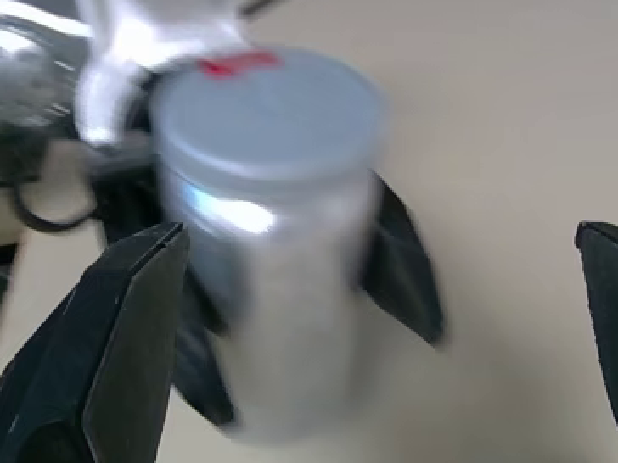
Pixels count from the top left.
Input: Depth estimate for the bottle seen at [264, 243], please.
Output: Roughly 15.9 cm.
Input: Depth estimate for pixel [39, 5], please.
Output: Roughly 25.8 cm.
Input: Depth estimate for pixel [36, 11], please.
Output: Roughly 25.7 cm.
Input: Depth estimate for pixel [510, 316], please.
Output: Roughly 32.1 cm.
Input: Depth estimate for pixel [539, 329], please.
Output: Roughly 31.3 cm.
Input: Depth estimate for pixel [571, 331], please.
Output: Roughly 31.0 cm.
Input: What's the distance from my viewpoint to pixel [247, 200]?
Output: Roughly 15.5 cm.
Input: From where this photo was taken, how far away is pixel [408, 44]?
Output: Roughly 53.6 cm.
